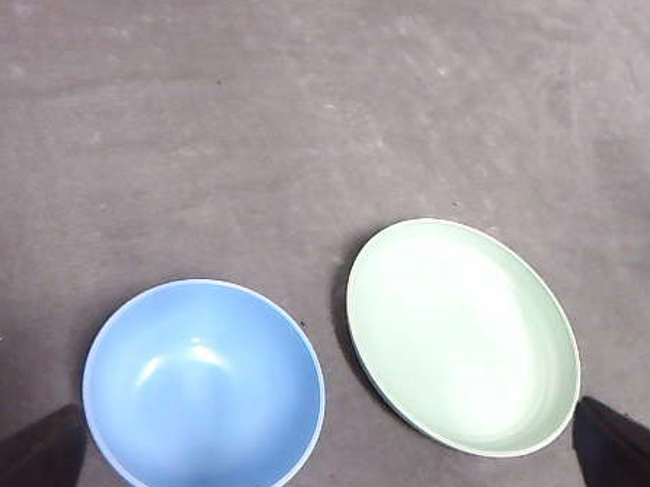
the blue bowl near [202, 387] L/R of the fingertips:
left
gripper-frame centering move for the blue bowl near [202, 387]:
left 8.3 cm / down 15.1 cm
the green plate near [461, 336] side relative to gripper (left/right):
right
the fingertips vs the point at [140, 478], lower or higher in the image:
higher
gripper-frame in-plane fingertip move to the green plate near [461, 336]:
right 10.1 cm / down 16.8 cm
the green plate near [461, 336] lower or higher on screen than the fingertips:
higher
